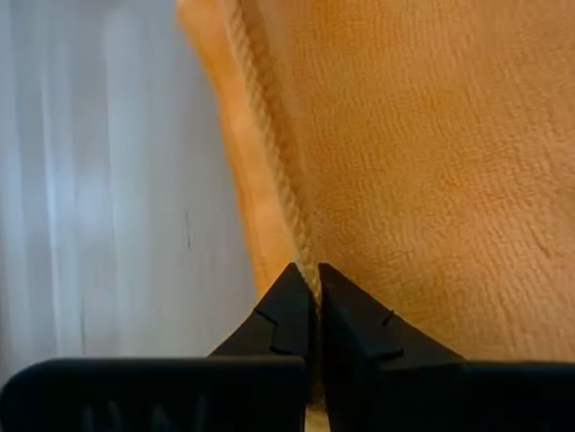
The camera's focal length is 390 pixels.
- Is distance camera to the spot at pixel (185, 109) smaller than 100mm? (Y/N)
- N
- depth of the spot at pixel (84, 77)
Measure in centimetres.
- 26.8cm
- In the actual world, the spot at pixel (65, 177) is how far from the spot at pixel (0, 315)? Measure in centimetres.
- 19.7cm
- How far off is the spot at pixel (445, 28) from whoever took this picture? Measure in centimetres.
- 13.1cm
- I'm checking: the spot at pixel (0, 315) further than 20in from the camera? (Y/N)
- N
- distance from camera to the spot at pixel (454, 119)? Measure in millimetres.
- 131mm
